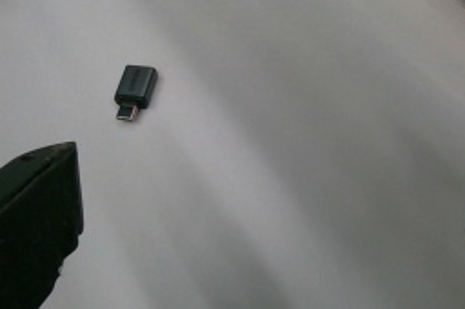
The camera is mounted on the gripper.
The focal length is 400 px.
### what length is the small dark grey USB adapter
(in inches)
1 inch

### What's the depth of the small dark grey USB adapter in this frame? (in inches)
7 inches

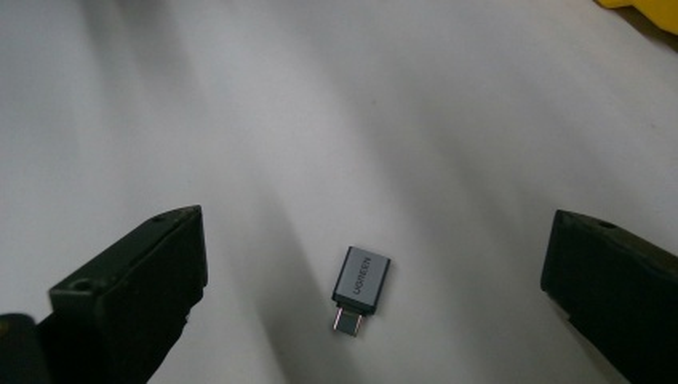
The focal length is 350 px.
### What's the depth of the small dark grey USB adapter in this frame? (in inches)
4 inches

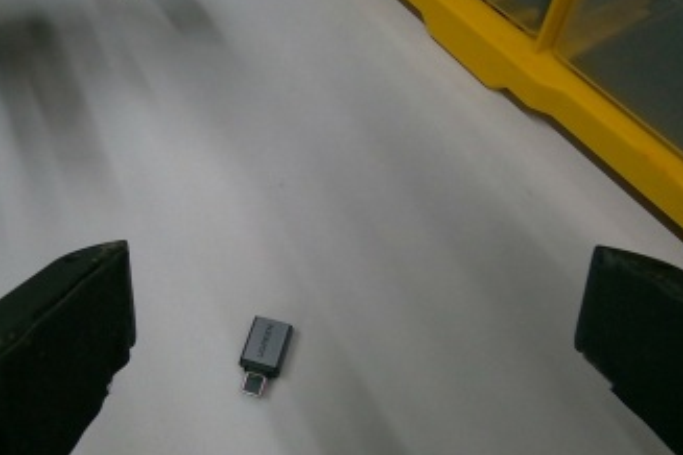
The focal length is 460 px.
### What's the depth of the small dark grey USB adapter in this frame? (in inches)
6 inches

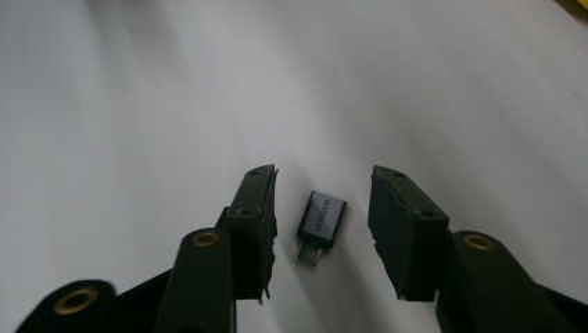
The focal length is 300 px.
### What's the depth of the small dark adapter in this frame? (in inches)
4 inches

